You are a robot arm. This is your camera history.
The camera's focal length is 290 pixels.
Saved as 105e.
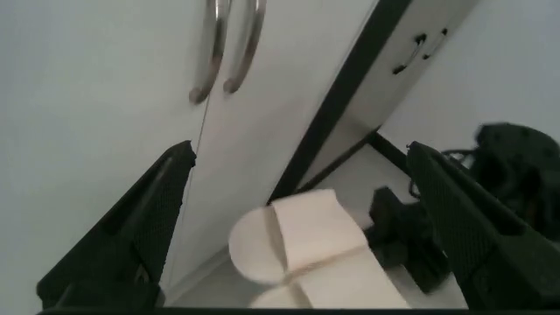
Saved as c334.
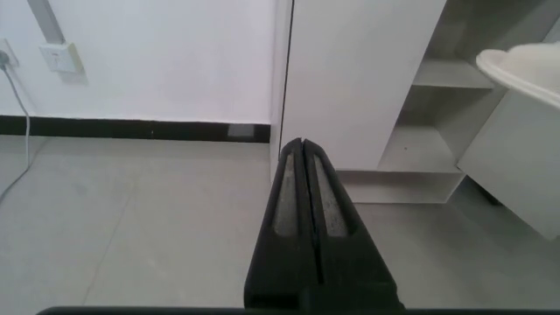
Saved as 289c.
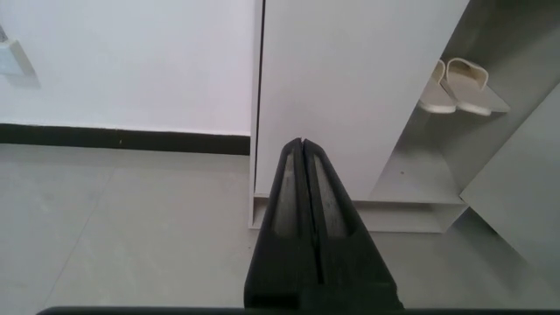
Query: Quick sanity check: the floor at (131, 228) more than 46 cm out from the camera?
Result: yes
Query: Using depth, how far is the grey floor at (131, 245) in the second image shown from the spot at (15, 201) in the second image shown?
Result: ~37 cm
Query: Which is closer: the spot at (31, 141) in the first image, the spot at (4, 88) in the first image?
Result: I'd say the spot at (4, 88) in the first image.
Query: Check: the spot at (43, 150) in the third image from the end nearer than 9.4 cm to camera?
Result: no
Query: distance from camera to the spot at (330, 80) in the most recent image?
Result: Depth: 45 cm.
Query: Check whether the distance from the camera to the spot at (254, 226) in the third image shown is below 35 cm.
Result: no
